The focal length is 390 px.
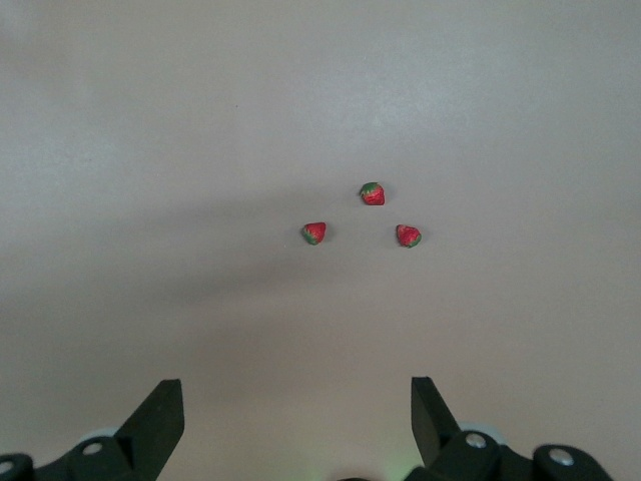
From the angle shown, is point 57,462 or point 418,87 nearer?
point 57,462

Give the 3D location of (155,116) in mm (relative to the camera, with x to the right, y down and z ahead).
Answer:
(-245, -184, 565)

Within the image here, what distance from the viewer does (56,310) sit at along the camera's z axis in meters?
0.647

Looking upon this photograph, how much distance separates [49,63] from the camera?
55.0cm

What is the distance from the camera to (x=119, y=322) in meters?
0.648

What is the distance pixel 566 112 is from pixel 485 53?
14.4cm

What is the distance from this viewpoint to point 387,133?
22.02 inches

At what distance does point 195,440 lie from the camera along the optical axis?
696 millimetres

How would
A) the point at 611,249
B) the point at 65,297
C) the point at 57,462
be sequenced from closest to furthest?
the point at 57,462 → the point at 611,249 → the point at 65,297

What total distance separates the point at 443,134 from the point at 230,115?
0.308 meters

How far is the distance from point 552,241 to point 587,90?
217 millimetres

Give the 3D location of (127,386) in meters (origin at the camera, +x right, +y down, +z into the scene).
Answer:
(-0.340, 0.251, 0.670)

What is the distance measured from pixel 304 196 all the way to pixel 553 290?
41.9 centimetres

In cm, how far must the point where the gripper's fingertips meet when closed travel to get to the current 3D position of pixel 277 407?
56.2

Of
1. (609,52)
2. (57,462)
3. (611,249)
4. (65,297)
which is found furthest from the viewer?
(65,297)

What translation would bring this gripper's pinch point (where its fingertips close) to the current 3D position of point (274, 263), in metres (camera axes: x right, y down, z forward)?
(-0.066, -0.026, 0.453)

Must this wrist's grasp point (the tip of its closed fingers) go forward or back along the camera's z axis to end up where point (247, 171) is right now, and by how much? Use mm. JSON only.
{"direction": "forward", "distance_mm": 417}

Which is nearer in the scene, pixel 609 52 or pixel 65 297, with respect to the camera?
pixel 609 52

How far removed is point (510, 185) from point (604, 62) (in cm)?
19.9

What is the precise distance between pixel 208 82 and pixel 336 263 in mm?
325

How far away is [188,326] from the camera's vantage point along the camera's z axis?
25.43 inches

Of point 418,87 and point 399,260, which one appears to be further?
point 399,260

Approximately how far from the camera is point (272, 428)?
681 millimetres

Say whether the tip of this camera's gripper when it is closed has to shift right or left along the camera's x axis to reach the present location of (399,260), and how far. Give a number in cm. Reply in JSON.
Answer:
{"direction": "right", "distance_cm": 13.0}

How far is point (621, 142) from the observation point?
548 mm

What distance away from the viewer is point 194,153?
1.891 ft

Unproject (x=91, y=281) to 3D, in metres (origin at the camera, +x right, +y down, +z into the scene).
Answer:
(-0.381, 0.064, 0.633)
